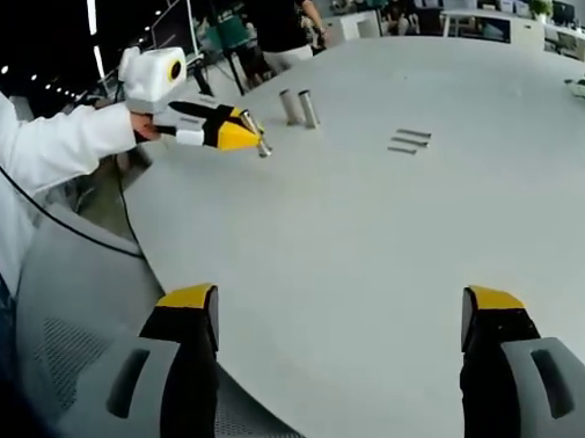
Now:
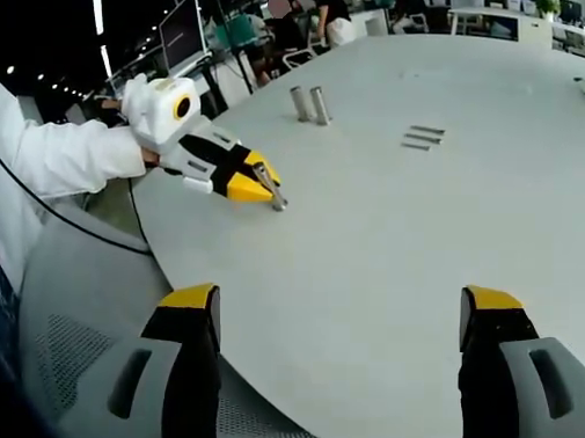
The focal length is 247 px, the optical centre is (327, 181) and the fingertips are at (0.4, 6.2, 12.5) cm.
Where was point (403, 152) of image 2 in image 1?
[391, 156]
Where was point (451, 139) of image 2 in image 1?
[439, 142]
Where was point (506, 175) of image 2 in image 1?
[495, 177]
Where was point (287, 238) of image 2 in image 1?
[279, 237]
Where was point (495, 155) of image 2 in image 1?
[483, 158]
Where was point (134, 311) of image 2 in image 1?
[128, 314]
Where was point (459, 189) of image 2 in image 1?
[446, 192]
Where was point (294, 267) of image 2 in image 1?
[285, 265]
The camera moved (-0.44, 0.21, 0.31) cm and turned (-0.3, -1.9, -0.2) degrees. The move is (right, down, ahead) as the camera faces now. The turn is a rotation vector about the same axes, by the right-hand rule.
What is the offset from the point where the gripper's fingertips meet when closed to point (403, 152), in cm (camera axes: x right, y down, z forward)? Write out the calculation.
Match in image 1: (391, 156)
Lens distortion: small
With the camera's turn undone = (391, 156) rotated by (0.3, 1.9, 0.2) degrees = (400, 155)
Disparity in x = 400 - 403 = -3 px, too small to triangulate
Depth by eye ~ 29.5 cm
Right of the camera ~ 9.5 cm
Down from the camera ~ -3.6 cm
From the fingertips = (right, down, depth) - fingertips = (9.5, -3.6, 29.5) - (0.4, 6.2, 12.5) = (9.1, -9.8, 17.0) cm
Between the fingers? no
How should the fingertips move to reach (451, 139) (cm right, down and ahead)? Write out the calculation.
Match in image 1: (439, 142)
Lens distortion: too large to triangulate
Depth by eye ~ 29.1 cm
Right of the camera ~ 16.2 cm
Down from the camera ~ -5.5 cm
From the fingertips = (right, down, depth) - fingertips = (16.2, -5.5, 29.1) - (0.4, 6.2, 12.5) = (15.8, -11.7, 16.6) cm
Between the fingers? no
